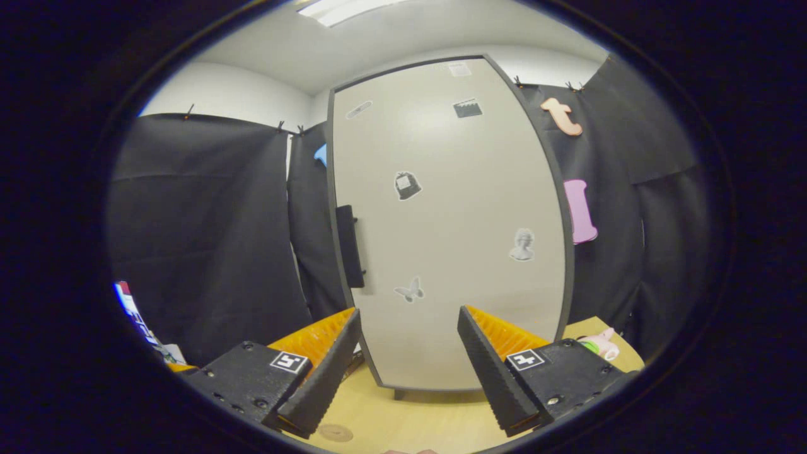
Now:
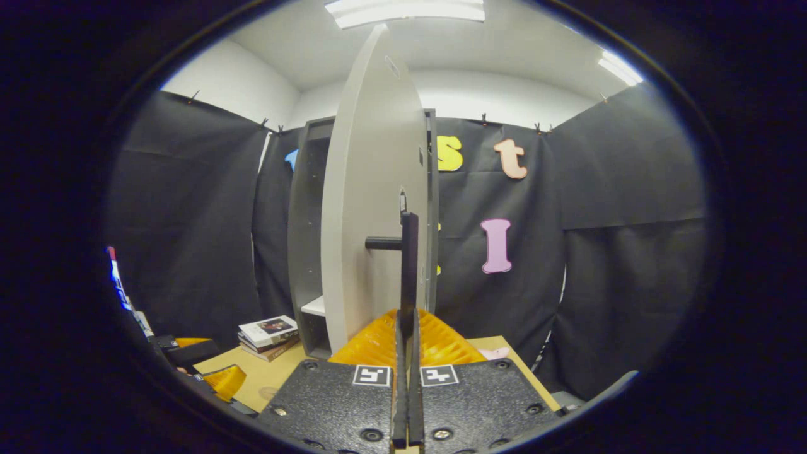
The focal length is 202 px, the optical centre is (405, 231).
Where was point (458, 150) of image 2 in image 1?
hidden
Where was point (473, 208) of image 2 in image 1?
hidden
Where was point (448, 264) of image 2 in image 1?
hidden
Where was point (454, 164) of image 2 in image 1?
hidden
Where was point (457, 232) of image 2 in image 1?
hidden
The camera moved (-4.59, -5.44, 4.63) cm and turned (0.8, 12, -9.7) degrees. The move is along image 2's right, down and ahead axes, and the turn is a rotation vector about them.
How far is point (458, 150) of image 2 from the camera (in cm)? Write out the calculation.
Match in image 1: hidden, so can't triangulate
Depth ≈ 97.8 cm
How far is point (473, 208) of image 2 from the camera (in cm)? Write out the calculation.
Match in image 1: hidden, so can't triangulate
Depth ≈ 95.0 cm
